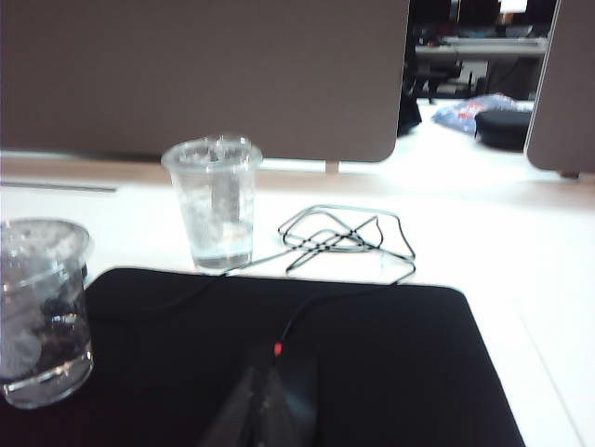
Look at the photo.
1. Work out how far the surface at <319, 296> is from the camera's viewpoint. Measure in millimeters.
394
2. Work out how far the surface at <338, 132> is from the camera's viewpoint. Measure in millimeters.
681
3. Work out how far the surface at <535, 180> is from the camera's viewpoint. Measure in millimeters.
681
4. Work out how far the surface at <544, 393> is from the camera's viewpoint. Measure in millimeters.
298
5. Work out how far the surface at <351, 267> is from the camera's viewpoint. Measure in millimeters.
448
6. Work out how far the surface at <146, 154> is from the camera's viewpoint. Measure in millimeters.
754
